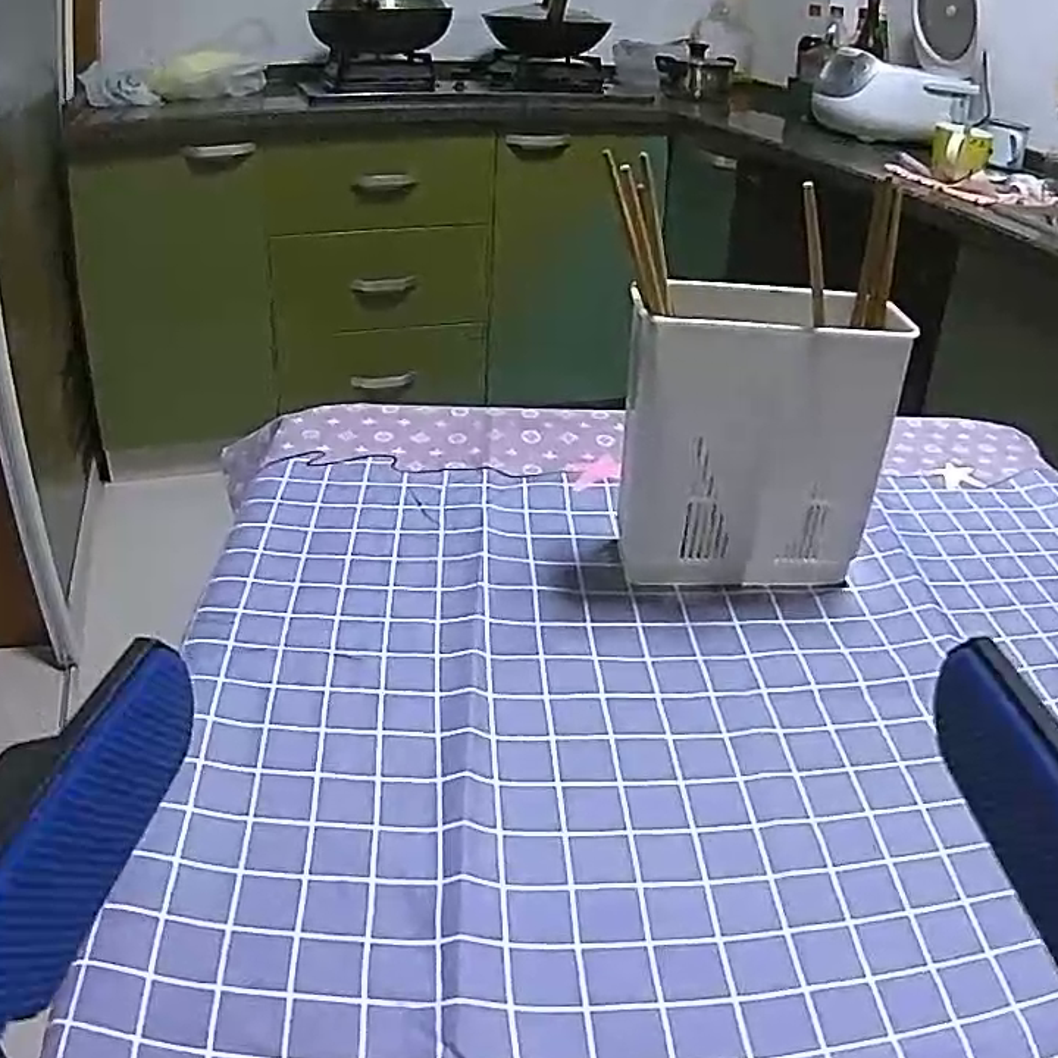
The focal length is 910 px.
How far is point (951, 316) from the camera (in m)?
1.208
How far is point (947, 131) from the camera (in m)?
1.275
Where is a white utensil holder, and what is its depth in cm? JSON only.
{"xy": [761, 419], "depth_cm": 44.7}
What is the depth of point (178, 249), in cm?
166.7
